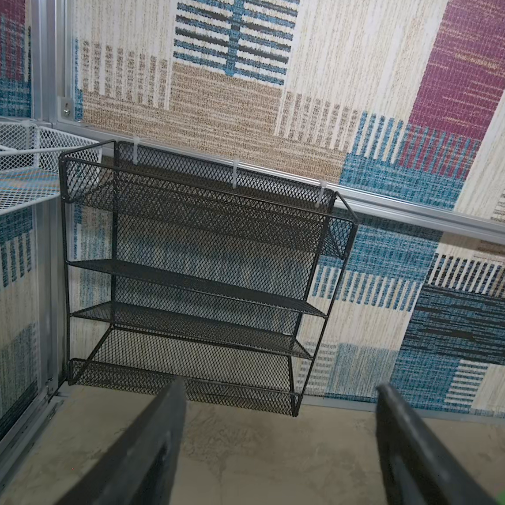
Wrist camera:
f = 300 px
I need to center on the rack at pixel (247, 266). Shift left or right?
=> Left
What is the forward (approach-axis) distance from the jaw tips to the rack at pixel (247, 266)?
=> 37.5 cm
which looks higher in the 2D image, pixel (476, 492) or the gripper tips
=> The gripper tips
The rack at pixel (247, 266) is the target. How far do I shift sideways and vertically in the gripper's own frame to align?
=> 6.1 cm left, 19.5 cm down
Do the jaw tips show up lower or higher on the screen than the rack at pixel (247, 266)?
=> Lower
